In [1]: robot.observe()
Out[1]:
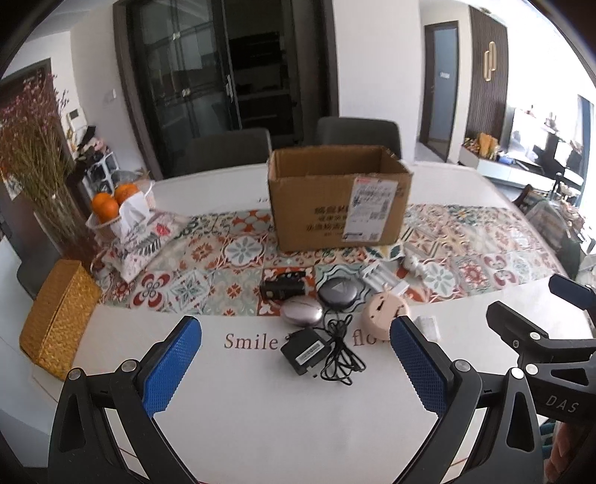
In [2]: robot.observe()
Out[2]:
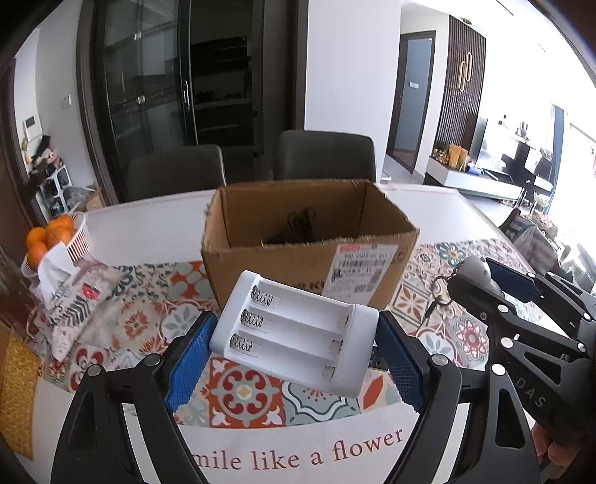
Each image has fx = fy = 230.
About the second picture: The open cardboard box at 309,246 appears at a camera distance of twenty-two centimetres.
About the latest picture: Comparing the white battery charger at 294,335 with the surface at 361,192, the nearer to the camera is the white battery charger at 294,335.
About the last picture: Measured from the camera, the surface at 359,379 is nine centimetres away.
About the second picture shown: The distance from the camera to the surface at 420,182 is two hundred fifty-nine centimetres.
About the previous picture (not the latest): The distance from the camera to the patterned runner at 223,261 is forty-four centimetres.
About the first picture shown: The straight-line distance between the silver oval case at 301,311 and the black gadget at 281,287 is five centimetres.
